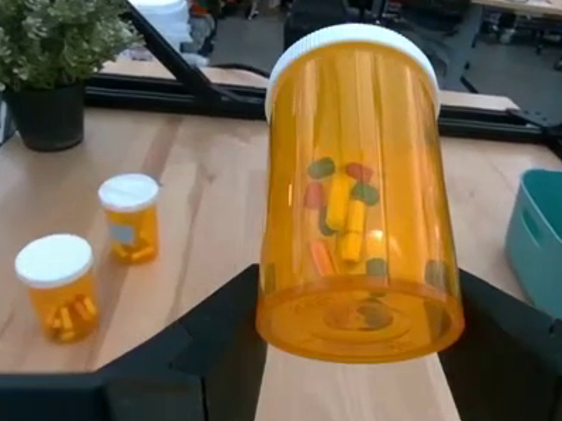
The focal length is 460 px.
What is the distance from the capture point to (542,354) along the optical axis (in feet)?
0.203

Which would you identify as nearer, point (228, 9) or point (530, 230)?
point (530, 230)

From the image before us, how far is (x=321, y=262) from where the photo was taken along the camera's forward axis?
78 mm

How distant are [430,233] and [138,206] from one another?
0.998ft

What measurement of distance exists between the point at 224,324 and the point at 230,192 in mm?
419

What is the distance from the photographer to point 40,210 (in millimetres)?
437

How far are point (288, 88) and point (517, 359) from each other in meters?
0.073

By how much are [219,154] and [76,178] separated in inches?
6.20

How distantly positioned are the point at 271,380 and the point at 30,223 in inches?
10.44

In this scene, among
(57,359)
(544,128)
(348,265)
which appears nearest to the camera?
(348,265)

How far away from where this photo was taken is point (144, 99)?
61.4 centimetres

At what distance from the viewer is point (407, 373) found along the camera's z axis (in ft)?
1.076

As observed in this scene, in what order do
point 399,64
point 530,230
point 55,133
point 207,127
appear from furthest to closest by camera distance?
point 207,127 > point 55,133 > point 530,230 > point 399,64

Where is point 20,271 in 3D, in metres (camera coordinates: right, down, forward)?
(-0.161, 0.037, 0.289)

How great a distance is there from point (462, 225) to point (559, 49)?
14.509ft

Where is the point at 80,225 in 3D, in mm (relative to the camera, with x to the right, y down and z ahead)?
(-182, 14, 425)

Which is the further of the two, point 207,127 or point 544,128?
point 544,128

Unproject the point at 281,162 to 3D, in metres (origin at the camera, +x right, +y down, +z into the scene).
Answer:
(0.000, -0.010, 0.097)

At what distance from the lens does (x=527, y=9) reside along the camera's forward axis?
7.057ft

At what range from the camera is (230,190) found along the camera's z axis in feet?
1.610

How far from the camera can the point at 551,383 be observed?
59 millimetres

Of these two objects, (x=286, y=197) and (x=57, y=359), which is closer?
(x=286, y=197)

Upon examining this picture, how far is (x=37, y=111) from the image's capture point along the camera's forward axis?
1.567 ft
